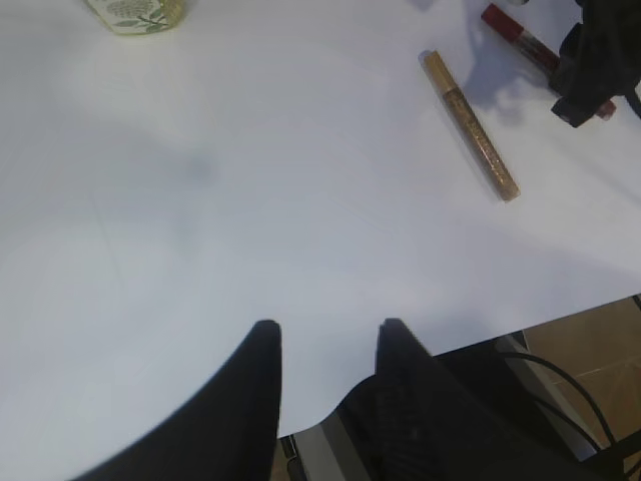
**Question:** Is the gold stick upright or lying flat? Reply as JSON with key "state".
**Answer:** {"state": "lying flat"}

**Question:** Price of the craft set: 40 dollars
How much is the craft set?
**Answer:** The craft set costs 40 dollars.

**Question:** Work out how far the gold pen near 471,124 is from the camera's viewpoint. A rough figure will do. Say it as you would aloud.
**Answer:** Thirty-eight centimetres

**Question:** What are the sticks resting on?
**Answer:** A white tabletop

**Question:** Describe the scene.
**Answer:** A gold-brown glittery stick lies on a plain white surface, with a dark red stick near it partly hidden by a black object. Part of a leaf-patterned item shows at the top left. Black gripper fingers reach in from the bottom, and black cables and a tan floor are visible at the lower right.

